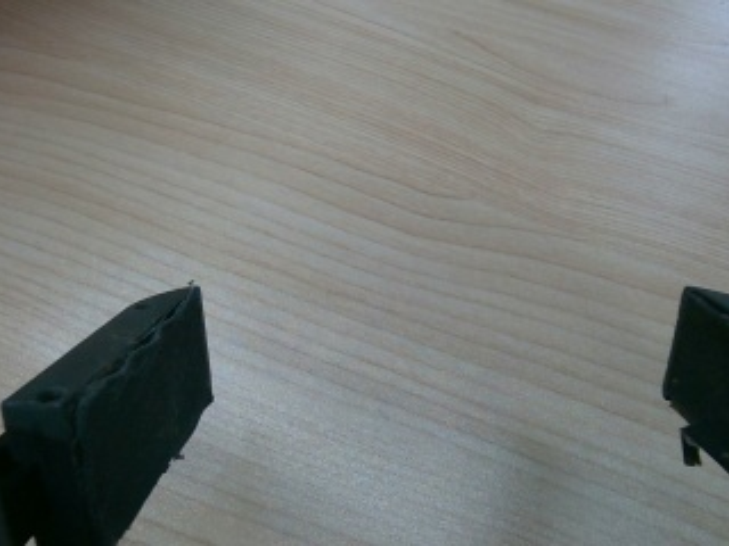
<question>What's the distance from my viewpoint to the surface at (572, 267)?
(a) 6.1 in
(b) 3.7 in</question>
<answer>(a) 6.1 in</answer>
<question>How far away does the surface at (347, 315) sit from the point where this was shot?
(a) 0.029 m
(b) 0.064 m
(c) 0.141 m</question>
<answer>(c) 0.141 m</answer>
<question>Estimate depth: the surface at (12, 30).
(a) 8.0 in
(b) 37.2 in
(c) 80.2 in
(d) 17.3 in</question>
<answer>(a) 8.0 in</answer>
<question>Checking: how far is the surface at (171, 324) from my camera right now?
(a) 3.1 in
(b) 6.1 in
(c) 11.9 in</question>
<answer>(a) 3.1 in</answer>
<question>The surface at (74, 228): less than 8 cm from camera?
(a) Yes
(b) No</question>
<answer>(b) No</answer>
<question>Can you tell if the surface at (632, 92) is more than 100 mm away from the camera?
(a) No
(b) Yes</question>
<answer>(b) Yes</answer>
